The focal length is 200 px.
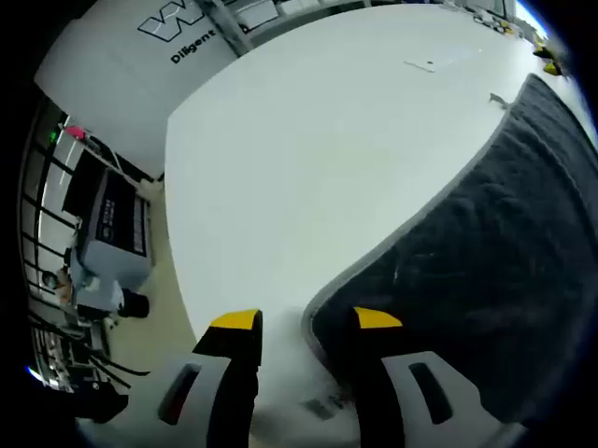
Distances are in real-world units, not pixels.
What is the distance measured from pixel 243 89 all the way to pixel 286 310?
413 millimetres

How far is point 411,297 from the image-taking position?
0.11m

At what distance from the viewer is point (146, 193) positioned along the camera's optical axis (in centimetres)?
173.6

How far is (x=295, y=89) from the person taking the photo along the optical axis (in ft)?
0.86

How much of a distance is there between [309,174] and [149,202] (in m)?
2.41

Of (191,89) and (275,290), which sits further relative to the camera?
(191,89)

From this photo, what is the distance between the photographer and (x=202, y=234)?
0.21m

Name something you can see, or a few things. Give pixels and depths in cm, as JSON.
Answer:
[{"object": "pale grey hem", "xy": [414, 223], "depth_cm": 13.1}, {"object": "floor", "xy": [166, 313], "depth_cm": 121.6}, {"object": "large white tabletop", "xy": [299, 159], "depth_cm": 20.1}]

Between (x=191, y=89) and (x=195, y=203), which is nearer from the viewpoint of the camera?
(x=195, y=203)

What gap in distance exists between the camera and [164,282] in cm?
132.4

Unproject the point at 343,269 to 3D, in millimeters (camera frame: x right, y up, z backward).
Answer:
(31, -35, -146)

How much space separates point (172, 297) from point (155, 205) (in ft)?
3.67

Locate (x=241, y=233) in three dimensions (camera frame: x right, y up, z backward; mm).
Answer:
(-61, -11, -193)

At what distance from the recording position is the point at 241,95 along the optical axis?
12.68 inches

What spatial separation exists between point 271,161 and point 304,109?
91mm

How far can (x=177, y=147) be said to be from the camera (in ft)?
1.15

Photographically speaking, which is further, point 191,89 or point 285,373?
point 191,89

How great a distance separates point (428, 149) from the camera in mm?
152
